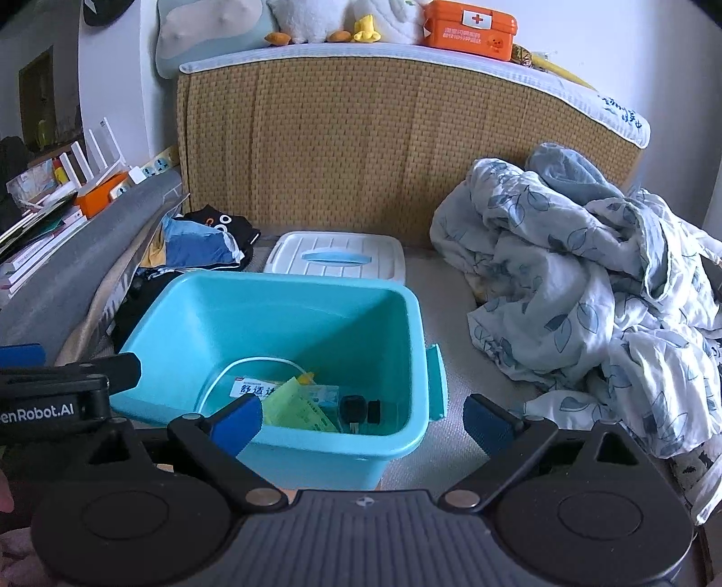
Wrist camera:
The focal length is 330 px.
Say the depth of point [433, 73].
53.6cm
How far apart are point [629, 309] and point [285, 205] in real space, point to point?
68.8cm
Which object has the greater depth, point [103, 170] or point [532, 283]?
Point [103, 170]
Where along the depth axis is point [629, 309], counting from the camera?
32.8cm
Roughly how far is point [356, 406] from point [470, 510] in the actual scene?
34.5cm
